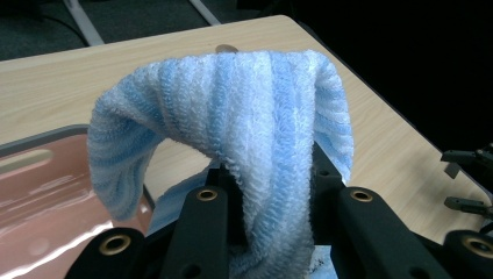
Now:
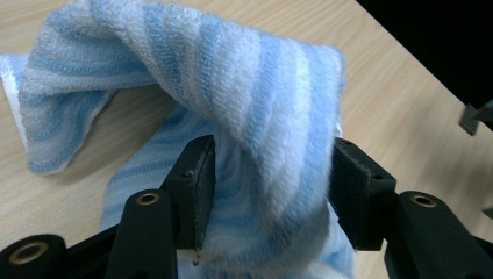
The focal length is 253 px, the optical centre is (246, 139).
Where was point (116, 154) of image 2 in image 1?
hidden
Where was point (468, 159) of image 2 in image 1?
[449, 191]
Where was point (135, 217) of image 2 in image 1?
on the gripper
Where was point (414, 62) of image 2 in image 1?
[414, 132]
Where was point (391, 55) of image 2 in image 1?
[398, 128]
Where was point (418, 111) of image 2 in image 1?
[415, 160]
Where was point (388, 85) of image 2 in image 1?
[396, 144]
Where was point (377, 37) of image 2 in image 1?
[389, 117]
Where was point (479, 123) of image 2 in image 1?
[459, 172]
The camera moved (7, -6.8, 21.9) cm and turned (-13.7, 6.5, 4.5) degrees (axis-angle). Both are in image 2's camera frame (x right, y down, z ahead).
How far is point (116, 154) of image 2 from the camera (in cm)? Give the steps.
Same point in image 1: hidden, so can't triangulate
Depth by eye ≈ 16.0 cm
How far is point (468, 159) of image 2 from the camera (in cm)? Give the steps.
Same point in image 1: (449, 191)
Lens distortion: small
With the camera's turn undone = (449, 191) rotated by (13.7, -6.5, -4.5) degrees = (404, 115)
Disparity in x = 404 - 468 = -64 px
Pixels from centre = 404 - 246 = 158 px
Depth = (focal length * move right - pixels from centre * move ahead) / disparity = (253 * 7 - 158 * 21.9) / (-64) = (1771 - 3460.2) / (-64) = -1689.2 / (-64) = 26.4 cm
